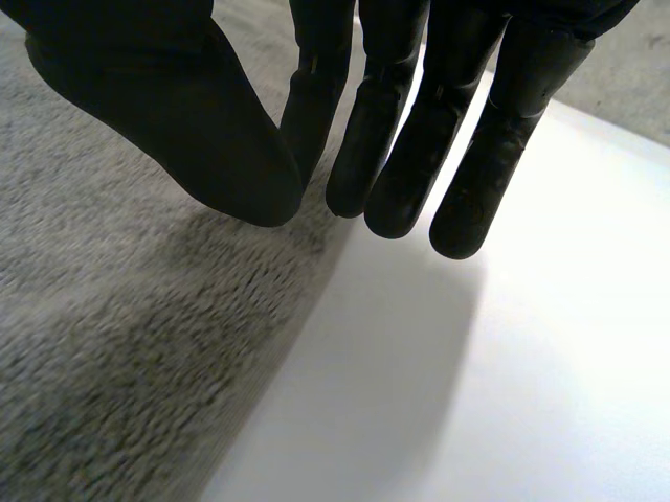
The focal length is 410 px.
Prompt: Can you tell how far the spot at pixel x=627, y=65 is from the camera? Tell me briefly.
Response: It's 21.5 inches away.

Prompt: Distance, the spot at pixel x=627, y=65 to the spot at pixel x=651, y=131? Tell me briefly.
Response: Estimated: 3.8 inches.

Prompt: The spot at pixel x=651, y=131 is how far from the camera? Tell me briefly.
Response: It's roughly 22.3 inches from the lens.

